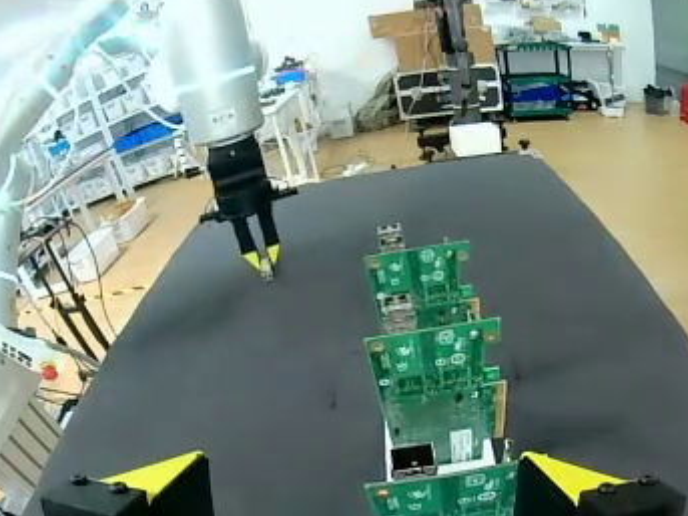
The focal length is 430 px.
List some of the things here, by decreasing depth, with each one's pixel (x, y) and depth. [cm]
1. white storage shelf: [91, 113], 351.3 cm
2. metal trash can: [656, 99], 321.6 cm
3. cardboard box: [422, 51], 285.2 cm
4. cardboard box: [396, 25], 276.2 cm
5. green circuit board: [466, 308], 28.2 cm
6. green circuit board: [430, 276], 26.5 cm
7. green circuit board: [436, 386], 22.0 cm

